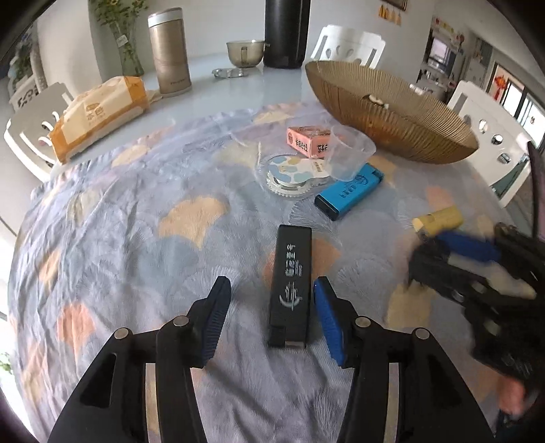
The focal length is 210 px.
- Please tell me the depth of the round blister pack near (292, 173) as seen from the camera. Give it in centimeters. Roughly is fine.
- Approximately 17 centimeters
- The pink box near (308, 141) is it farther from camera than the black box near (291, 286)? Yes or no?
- Yes
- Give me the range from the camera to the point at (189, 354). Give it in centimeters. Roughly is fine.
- Approximately 6 centimeters
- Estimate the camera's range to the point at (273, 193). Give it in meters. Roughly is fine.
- Approximately 0.18 meters
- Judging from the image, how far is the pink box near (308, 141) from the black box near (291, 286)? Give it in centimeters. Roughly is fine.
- Approximately 13 centimeters
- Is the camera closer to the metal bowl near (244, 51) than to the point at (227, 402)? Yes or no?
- No
